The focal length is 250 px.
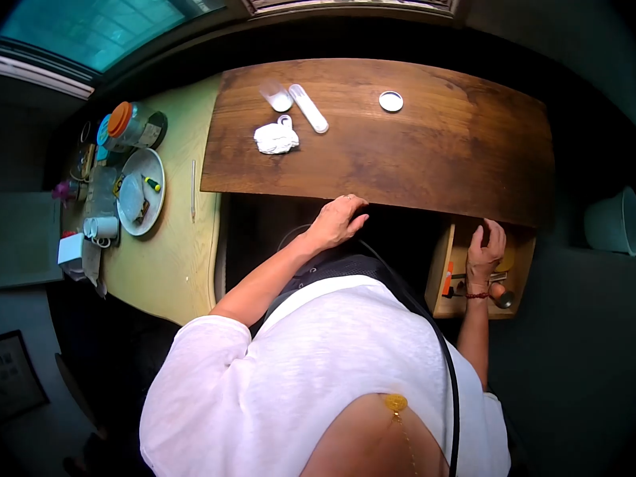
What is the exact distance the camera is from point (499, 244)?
1.147 ft

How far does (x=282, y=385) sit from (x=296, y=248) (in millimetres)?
251

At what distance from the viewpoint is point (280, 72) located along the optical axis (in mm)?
490

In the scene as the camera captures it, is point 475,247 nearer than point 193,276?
Yes

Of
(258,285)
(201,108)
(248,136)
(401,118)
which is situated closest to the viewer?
(258,285)

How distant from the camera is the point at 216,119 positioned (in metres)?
0.532

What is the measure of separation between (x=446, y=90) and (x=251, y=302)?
581mm

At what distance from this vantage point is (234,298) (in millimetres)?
365

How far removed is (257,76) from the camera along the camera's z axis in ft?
1.635

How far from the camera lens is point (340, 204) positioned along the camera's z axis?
414mm

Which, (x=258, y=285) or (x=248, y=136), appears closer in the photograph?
(x=258, y=285)

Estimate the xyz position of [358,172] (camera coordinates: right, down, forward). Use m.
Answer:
(0.080, -0.130, 0.473)

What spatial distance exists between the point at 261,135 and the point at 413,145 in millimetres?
326

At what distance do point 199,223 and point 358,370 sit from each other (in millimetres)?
636

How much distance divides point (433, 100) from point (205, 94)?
0.757m

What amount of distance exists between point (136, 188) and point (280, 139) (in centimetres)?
54.4

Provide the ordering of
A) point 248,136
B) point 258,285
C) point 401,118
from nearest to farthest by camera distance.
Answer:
point 258,285 → point 401,118 → point 248,136

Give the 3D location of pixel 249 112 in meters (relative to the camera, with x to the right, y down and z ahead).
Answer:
(-0.162, -0.302, 0.515)

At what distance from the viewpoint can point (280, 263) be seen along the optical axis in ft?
1.280

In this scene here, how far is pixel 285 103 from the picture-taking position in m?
0.466

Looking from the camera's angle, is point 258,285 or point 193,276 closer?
point 258,285

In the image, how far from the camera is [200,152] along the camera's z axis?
0.653 metres

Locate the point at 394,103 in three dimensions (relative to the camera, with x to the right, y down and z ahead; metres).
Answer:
(0.160, -0.280, 0.438)
